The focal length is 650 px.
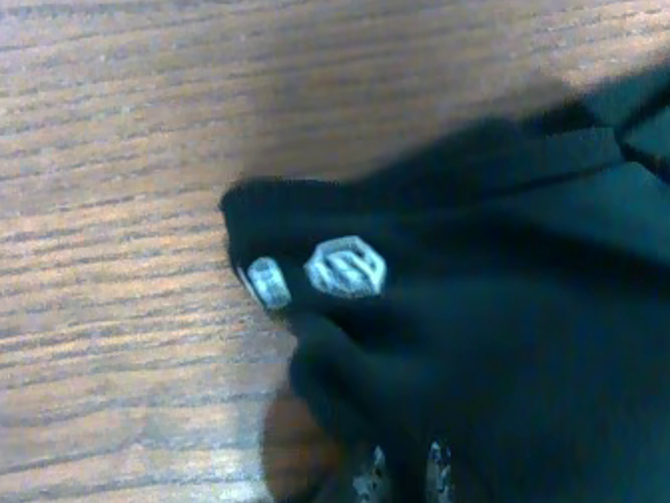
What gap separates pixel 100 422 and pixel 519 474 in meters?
0.118

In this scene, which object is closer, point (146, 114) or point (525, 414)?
point (525, 414)

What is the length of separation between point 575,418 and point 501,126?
8.5cm

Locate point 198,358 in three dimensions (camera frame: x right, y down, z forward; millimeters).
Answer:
(-38, 30, 190)

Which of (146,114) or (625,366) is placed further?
(146,114)

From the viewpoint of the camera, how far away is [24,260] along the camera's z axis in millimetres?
196

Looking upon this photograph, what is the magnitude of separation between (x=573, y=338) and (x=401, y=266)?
0.052 meters

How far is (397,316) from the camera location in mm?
182

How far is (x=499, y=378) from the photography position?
6.98 inches

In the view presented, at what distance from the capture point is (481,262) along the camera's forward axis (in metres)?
0.181

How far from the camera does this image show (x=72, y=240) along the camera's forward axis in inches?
7.67

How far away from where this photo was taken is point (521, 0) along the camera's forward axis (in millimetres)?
186

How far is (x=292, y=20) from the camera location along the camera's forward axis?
0.192 m

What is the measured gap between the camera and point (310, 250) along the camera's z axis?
0.185 meters

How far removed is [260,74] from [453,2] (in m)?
0.061

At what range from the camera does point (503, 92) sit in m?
0.185

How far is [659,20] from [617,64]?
0.062ft

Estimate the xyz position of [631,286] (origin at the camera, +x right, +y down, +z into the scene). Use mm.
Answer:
(85, 10, 177)

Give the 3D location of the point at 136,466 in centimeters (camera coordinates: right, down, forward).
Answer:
(-5.5, 6.0, 19.0)

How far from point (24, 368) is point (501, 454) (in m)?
0.136
